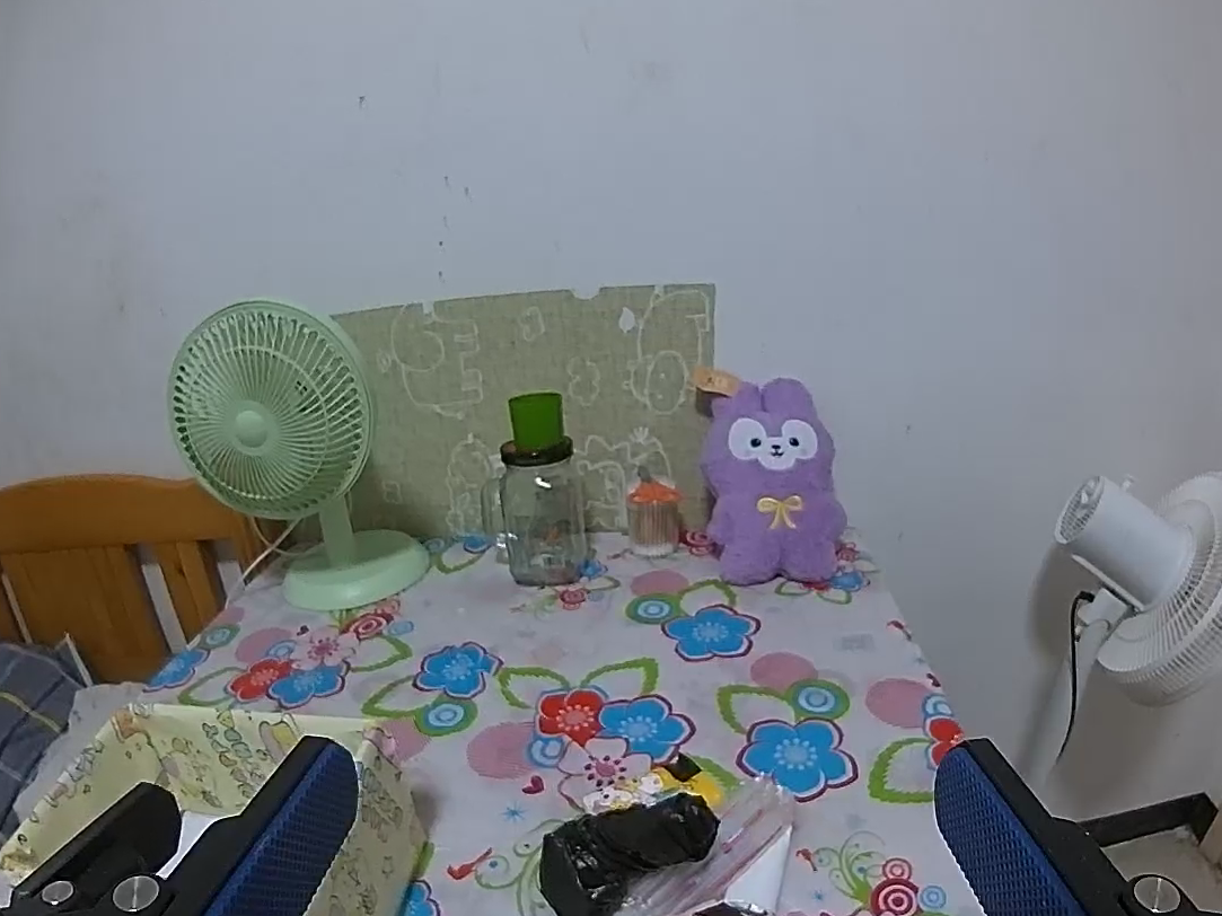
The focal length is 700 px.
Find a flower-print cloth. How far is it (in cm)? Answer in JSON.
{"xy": [516, 701], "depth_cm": 52.0}
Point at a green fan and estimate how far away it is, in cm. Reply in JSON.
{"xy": [271, 411], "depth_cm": 54.3}
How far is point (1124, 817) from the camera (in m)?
1.053
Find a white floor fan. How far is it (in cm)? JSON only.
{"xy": [1187, 569], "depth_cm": 59.7}
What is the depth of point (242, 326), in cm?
51.9
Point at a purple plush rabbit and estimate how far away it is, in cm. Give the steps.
Pixel: (766, 457)
Edges: (710, 487), (832, 477)
Size in the image = √((832 - 710)² + (487 - 477)²) = 122 px
True size ≈ 12.4 cm
Depth = focal length × true size / size in the image = 700 × 12.4 / 122 = 71.1 cm
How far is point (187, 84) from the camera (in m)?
0.591
